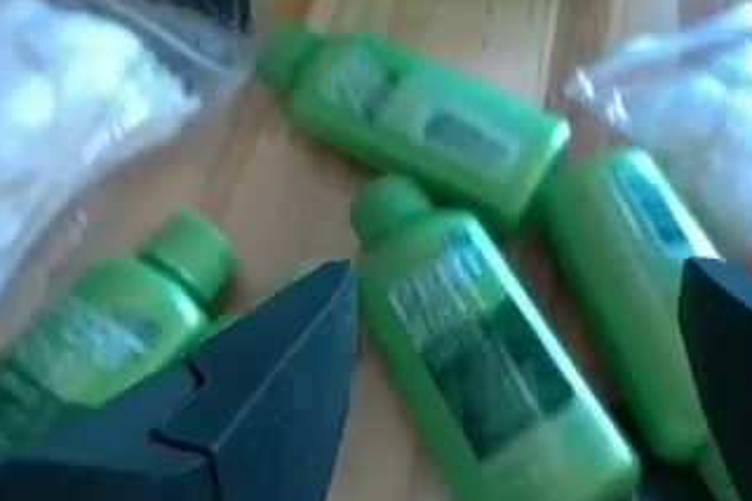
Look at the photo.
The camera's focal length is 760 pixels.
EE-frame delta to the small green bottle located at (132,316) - 9 cm left; 4 cm down; 6 cm forward
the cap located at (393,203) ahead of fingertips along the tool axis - 9 cm
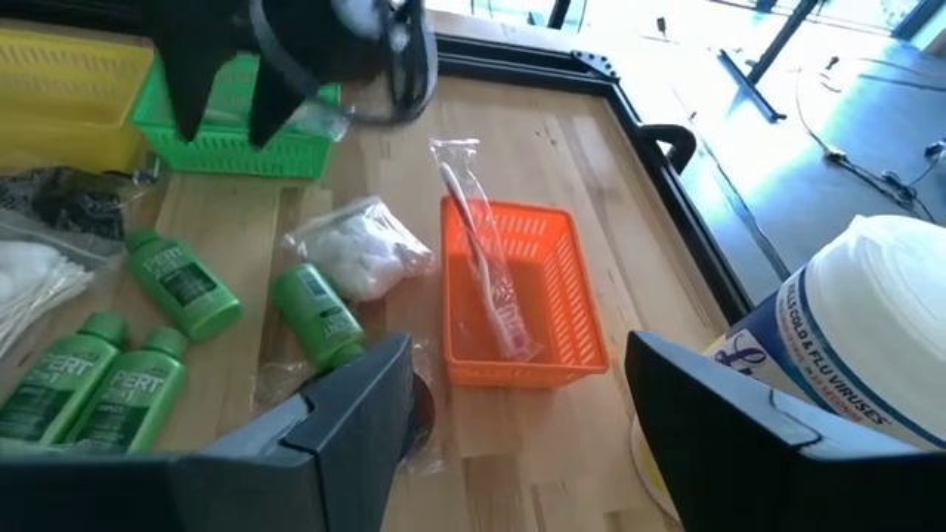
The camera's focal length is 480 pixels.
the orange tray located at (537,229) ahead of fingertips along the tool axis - 30 cm
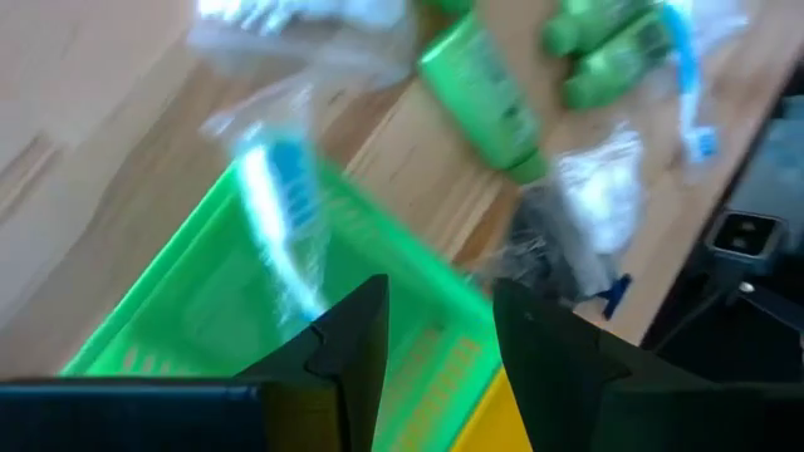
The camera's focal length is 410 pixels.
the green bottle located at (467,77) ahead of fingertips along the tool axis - 12 cm
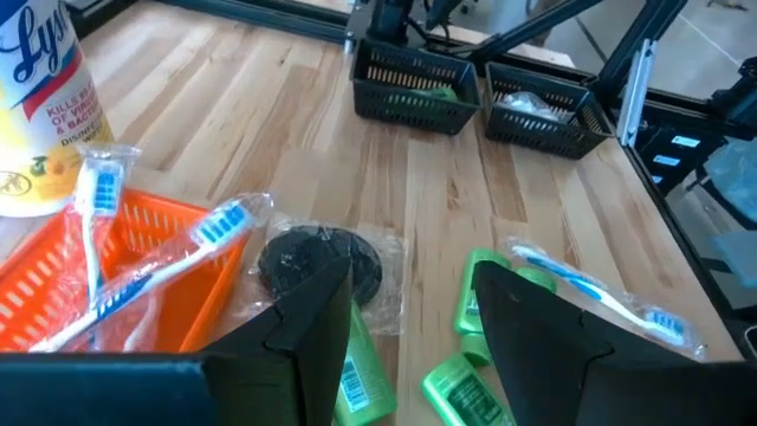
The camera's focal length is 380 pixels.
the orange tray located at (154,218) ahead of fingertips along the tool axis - 15 cm
